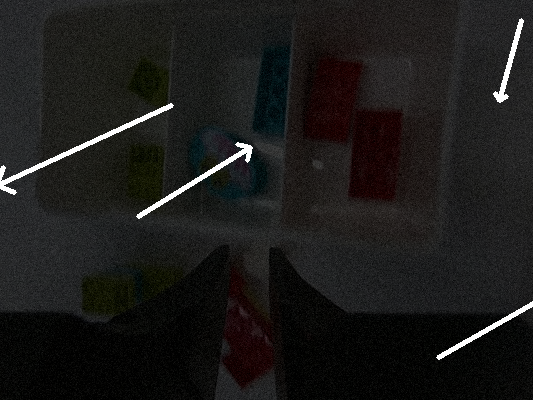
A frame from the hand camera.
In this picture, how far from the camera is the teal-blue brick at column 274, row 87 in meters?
0.258 m
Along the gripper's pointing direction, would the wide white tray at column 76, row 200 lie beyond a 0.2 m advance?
nope
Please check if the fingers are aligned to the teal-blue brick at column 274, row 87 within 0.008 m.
nope
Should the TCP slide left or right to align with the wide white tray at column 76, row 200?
left
